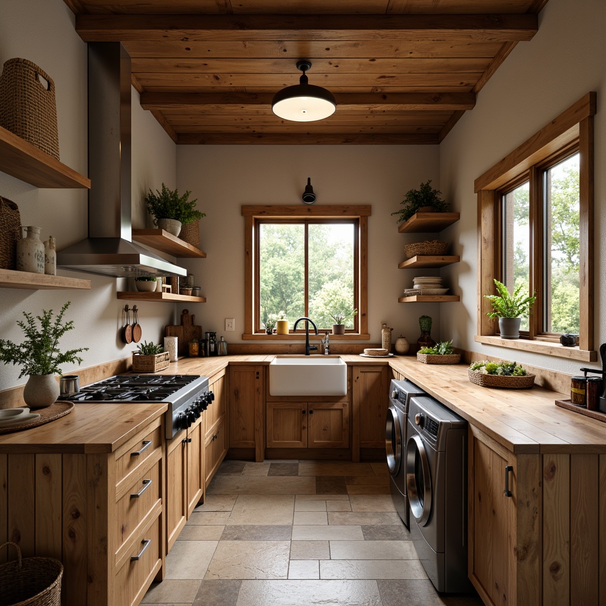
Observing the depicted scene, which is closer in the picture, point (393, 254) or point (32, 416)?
point (32, 416)

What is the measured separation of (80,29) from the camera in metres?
2.48

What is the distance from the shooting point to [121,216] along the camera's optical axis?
2607mm

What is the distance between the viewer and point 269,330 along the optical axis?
4.25 m

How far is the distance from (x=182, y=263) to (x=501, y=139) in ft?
9.56

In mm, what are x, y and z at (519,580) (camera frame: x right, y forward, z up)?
(703, 1421, -899)

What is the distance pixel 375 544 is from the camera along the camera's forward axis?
2396mm

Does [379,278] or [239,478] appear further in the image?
[379,278]

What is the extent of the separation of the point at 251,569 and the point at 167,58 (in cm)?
307

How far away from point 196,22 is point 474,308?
2642mm

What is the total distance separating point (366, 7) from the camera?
244cm

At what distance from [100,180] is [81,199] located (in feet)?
0.59

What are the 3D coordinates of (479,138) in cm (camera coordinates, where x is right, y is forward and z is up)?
(130, 325, 122)

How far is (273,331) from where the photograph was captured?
14.0 feet

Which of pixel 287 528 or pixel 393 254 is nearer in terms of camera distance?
pixel 287 528

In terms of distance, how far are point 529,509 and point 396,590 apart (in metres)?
0.91

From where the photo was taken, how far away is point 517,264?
9.62 feet

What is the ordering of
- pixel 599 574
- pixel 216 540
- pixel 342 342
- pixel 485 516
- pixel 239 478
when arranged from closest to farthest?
pixel 599 574 → pixel 485 516 → pixel 216 540 → pixel 239 478 → pixel 342 342

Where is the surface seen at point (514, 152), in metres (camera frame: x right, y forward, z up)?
(1.27, 2.62, 0.90)

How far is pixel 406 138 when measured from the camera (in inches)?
165

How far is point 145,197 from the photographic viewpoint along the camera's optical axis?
3.37 metres

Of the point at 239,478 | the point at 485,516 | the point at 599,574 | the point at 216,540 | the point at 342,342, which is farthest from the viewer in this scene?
the point at 342,342

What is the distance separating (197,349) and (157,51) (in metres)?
2.36
